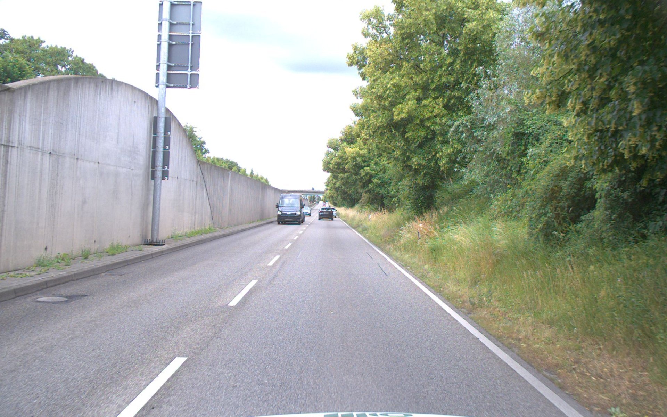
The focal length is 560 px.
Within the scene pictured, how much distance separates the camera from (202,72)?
1881cm

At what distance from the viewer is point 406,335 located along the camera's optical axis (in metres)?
6.89

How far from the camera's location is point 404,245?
1864 cm

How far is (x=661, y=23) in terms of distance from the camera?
5175 mm

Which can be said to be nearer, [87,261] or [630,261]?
[630,261]

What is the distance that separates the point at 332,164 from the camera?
43103 mm

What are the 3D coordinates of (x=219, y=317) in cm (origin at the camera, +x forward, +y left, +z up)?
(781, 167, -149)

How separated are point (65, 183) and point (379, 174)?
29.1 meters

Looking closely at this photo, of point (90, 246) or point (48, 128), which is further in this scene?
point (90, 246)

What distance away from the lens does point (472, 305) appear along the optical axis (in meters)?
8.77

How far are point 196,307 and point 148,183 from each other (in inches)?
436

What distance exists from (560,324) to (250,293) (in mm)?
5164

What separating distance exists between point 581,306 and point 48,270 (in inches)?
384

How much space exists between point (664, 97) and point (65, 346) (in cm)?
645

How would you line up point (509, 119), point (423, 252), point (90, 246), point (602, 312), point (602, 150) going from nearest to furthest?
point (602, 150) → point (602, 312) → point (90, 246) → point (509, 119) → point (423, 252)

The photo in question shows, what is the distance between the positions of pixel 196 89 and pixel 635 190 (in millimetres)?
14084

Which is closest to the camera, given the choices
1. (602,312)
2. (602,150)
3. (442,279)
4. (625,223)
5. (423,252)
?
(602,150)

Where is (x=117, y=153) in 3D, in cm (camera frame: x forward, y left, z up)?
(1573, 621, 139)

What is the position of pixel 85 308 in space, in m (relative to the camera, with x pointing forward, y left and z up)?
(8.33, 3.76, -1.46)

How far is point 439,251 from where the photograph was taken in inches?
585

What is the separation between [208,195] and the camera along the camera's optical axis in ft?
90.5

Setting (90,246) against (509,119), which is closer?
(90,246)

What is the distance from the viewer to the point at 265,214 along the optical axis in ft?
173
